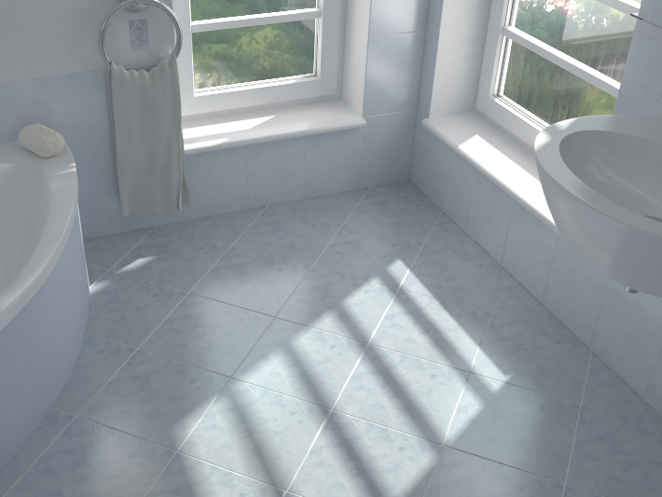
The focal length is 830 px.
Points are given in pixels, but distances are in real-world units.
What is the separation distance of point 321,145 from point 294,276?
0.64 m

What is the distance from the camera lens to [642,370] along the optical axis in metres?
2.53

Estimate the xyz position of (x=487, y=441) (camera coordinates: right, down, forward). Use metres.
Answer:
(0.44, 0.55, 2.37)

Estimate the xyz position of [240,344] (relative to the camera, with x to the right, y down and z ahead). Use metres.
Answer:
(-0.30, 0.31, 2.66)

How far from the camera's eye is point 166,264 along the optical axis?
303cm

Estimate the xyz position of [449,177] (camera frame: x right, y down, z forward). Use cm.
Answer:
(47, -28, 334)

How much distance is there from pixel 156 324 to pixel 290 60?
4.13 ft

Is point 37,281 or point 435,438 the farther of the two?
point 435,438

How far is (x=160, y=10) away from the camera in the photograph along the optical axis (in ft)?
9.21

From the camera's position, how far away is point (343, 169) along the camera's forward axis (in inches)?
137

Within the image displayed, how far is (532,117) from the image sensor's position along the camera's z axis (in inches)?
123

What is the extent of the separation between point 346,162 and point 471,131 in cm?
52

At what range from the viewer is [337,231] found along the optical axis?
3270 millimetres

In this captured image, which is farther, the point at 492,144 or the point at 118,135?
the point at 492,144

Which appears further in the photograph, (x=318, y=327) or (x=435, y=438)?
(x=318, y=327)

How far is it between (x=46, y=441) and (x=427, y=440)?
1.08m

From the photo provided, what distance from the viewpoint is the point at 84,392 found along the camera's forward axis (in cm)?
244

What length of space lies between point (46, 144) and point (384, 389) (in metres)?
1.36

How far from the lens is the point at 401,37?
3264 mm

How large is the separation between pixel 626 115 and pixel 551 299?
737mm

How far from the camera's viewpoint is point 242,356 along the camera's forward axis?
2617 mm

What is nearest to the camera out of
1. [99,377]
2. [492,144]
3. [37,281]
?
[37,281]

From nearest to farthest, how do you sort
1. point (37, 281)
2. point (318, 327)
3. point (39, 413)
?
1. point (37, 281)
2. point (39, 413)
3. point (318, 327)
